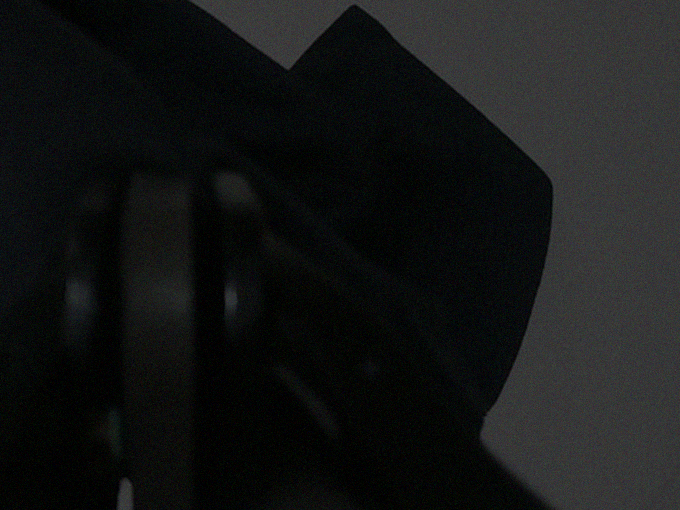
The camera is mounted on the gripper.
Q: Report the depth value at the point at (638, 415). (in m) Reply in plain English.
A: From the viewpoint of this photo, the point at (638, 415) is 0.463 m away.
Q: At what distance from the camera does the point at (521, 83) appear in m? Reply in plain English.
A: The picture puts the point at (521, 83) at a depth of 0.474 m.
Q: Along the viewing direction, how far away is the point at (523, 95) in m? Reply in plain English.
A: Seen from the camera, the point at (523, 95) lies at a depth of 0.473 m.
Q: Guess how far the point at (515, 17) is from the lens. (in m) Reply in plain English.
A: The camera depth at the point at (515, 17) is 0.478 m.
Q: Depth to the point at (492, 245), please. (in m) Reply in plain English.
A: From the lens, the point at (492, 245) is about 0.454 m away.
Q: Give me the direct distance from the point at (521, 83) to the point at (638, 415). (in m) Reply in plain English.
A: The Euclidean distance from the point at (521, 83) to the point at (638, 415) measures 0.180 m.
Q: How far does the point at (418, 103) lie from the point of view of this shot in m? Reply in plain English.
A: Seen from the camera, the point at (418, 103) lies at a depth of 0.460 m.
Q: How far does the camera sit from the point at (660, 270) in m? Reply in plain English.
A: The camera is separated from the point at (660, 270) by 0.475 m.
